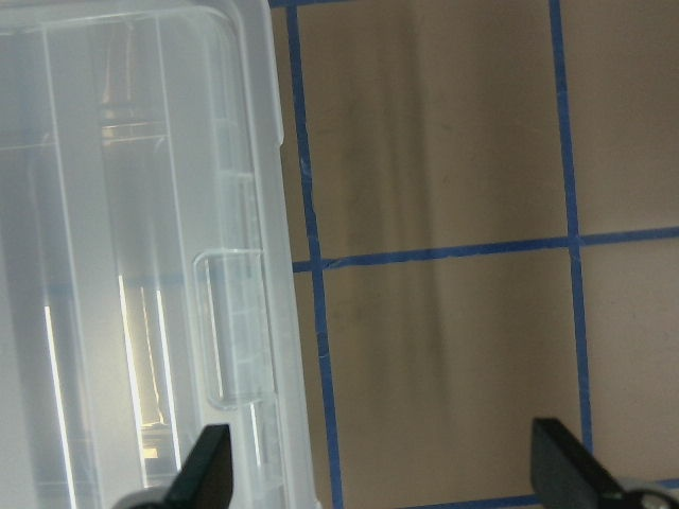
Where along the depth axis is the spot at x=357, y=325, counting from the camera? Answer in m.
0.457m
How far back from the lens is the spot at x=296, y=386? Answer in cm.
28.8cm
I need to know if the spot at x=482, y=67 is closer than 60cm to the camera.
yes
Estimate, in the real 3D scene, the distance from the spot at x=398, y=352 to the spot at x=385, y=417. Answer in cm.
6.2cm
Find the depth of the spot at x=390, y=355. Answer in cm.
45.9cm
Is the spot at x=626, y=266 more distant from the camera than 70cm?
no
